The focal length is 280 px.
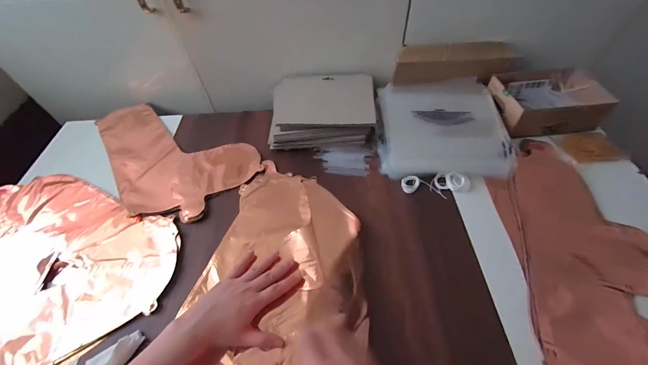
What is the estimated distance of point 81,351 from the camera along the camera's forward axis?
0.376 metres

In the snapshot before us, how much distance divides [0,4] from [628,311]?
138.0 cm

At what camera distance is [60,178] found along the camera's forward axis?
22.12 inches

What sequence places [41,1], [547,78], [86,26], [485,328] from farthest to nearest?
[86,26] > [41,1] > [547,78] > [485,328]

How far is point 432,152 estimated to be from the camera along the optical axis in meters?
0.523

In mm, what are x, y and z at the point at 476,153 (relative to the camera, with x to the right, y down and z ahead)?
(276, -51, 505)

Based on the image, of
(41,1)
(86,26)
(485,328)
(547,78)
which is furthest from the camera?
(86,26)

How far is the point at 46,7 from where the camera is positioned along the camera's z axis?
746 millimetres

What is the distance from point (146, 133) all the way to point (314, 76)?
40.2 cm

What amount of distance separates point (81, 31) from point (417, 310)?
1.129 meters

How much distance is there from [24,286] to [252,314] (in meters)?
0.360

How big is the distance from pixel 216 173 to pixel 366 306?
36.9 cm

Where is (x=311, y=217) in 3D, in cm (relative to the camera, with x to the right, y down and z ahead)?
(-2.2, 6.0, 48.4)

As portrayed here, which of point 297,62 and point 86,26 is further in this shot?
point 86,26

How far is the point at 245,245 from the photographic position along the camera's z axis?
463 millimetres

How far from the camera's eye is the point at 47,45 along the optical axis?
30.57 inches

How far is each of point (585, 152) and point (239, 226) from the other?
65.3cm

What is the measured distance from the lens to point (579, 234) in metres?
0.445

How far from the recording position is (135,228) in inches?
18.97

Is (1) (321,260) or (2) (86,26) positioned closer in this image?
(1) (321,260)

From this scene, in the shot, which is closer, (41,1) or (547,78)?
(547,78)

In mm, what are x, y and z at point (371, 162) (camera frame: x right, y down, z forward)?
(93, -39, 546)

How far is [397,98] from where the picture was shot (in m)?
0.602
